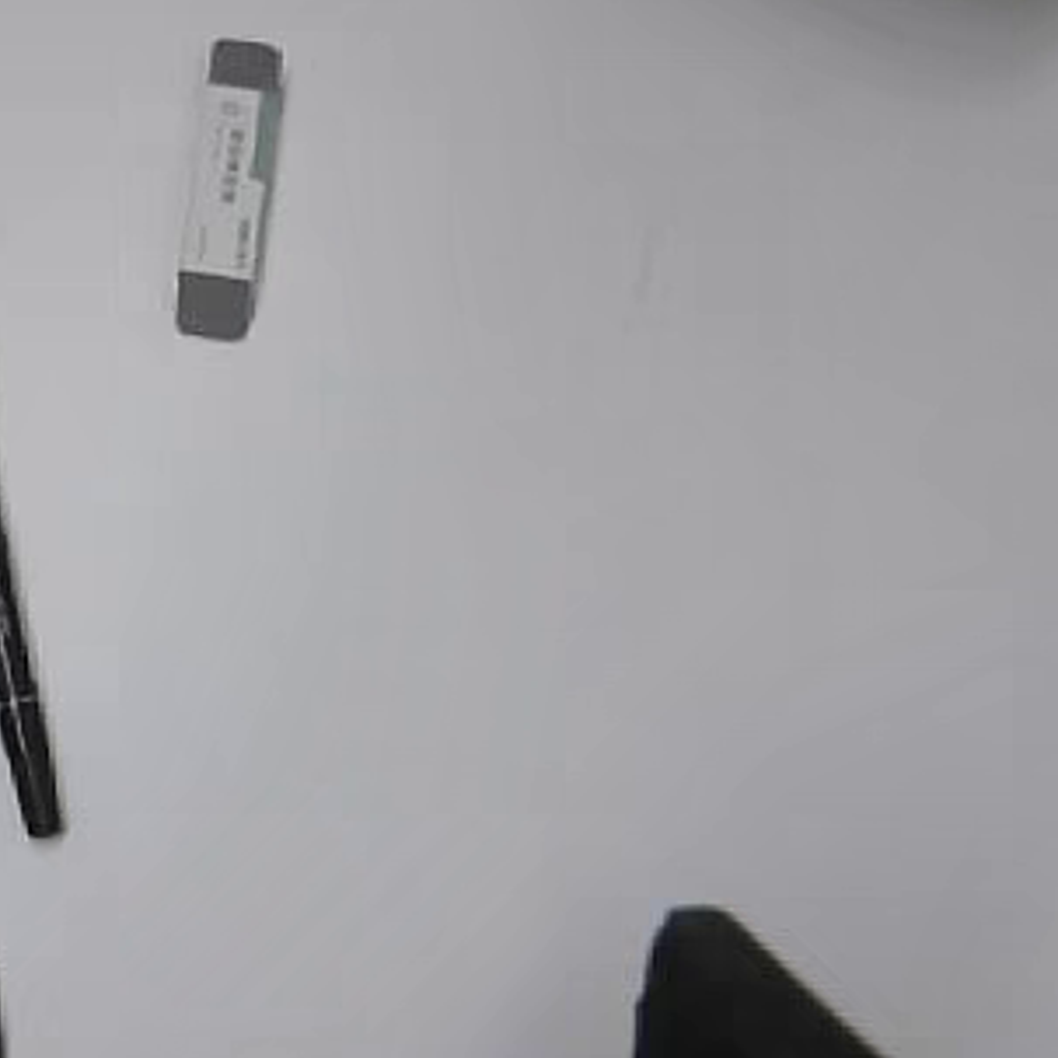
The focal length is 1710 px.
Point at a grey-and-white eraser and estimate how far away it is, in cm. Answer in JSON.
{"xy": [239, 144], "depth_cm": 37.0}
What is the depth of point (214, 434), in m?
0.368
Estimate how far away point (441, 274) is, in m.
0.379
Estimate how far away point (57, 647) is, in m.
0.357
